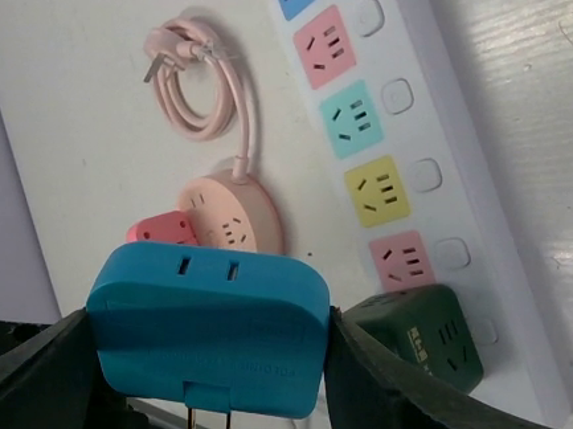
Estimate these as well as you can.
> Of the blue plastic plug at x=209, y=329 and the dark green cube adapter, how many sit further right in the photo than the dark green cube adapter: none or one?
None.
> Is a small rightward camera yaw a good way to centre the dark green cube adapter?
Yes.
